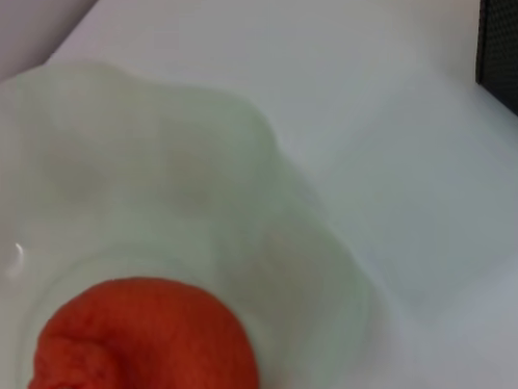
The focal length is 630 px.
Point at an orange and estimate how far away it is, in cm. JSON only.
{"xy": [135, 358], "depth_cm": 21.3}
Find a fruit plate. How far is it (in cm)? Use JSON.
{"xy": [186, 160], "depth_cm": 24.8}
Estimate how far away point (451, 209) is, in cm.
25.2
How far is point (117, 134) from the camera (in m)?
0.252
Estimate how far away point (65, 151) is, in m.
0.262
